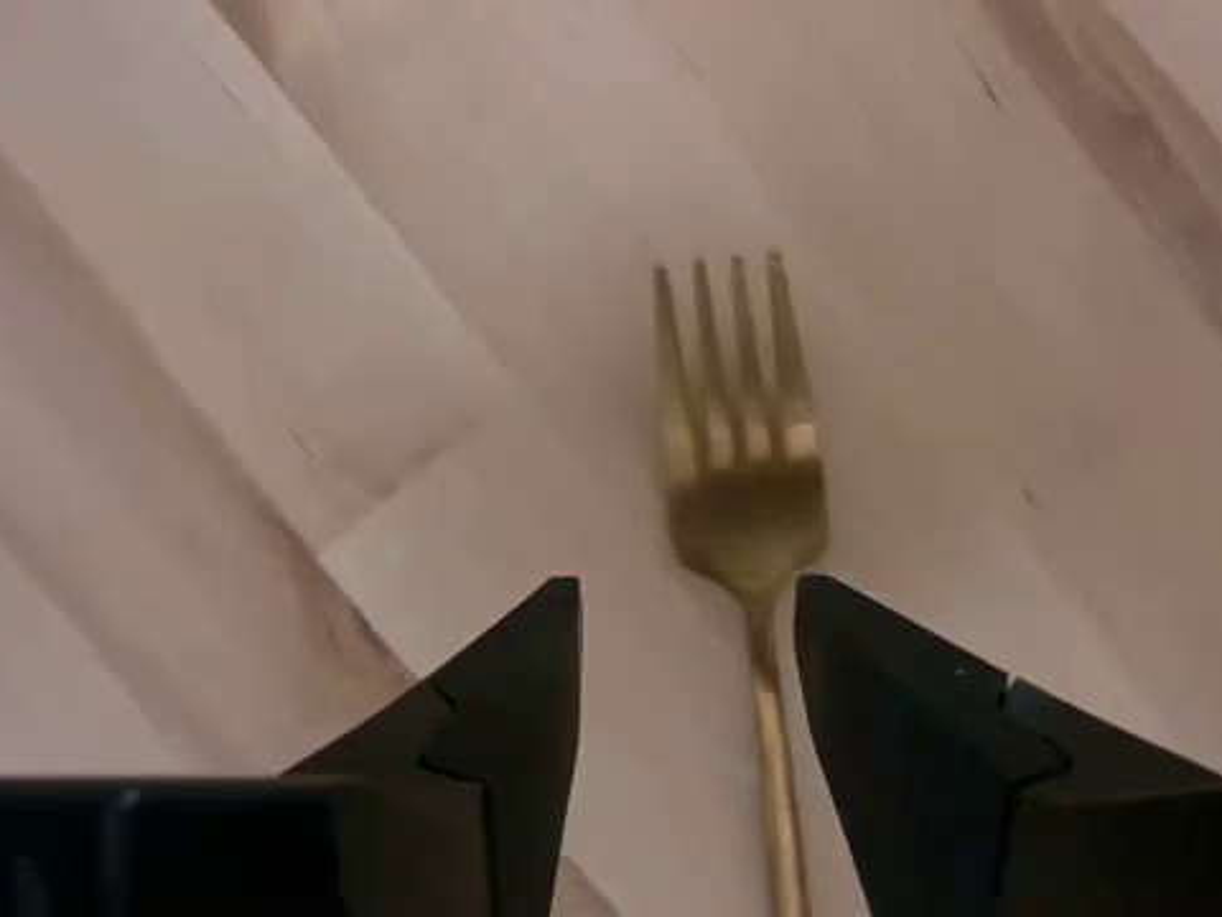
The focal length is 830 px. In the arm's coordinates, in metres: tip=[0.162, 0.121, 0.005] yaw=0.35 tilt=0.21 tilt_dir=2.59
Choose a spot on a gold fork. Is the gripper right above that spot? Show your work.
Gold fork: at (737, 513)
Where the gripper would land: (707, 558)
Error right in the image ≈ 0.005 m
Error up in the image ≈ 0.008 m
Image right, in the arm's axes = (cos(yaw), sin(yaw)) = (cos(0.35), sin(0.35)) = (0.939, 0.343)
Image up, in the arm's axes = (-sin(yaw), cos(yaw)) = (-0.343, 0.939)
Move = error right · image right + error up · image up = 0.005 · (0.939, 0.343) + 0.008 · (-0.343, 0.939) = (0.002, 0.009) m
Goal = tip + move = (0.162, 0.121) + (0.002, 0.009) = (0.164, 0.130) m
Distance to move = √(0.002² + 0.009²) = 0.009 m
Lined up (within 0.02 m)? 0.009 < 0.02, so yes
